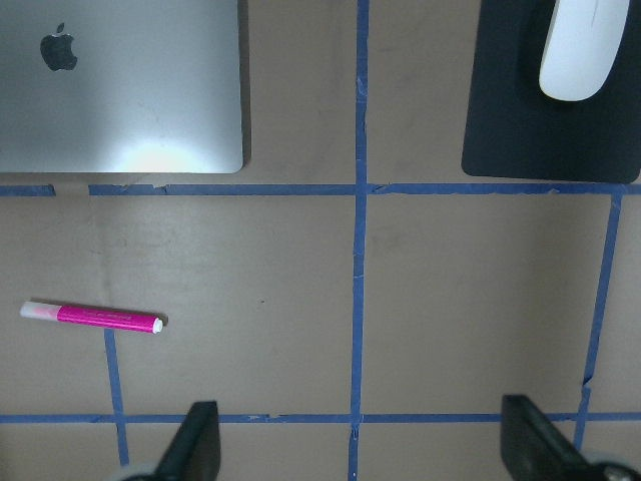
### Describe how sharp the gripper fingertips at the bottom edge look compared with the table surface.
The gripper fingertips look blurry, while the table surface is fairly sharp.

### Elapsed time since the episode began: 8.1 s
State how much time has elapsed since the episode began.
8.1 s have elapsed since the episode began.

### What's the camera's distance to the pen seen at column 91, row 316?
About 44.5 cm

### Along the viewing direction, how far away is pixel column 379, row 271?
About 44.7 cm

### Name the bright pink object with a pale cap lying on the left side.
A pink marker

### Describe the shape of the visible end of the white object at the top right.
Its visible end is smoothly rounded.

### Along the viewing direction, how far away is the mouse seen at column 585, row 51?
About 38.6 cm

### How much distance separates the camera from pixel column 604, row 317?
About 46.1 cm

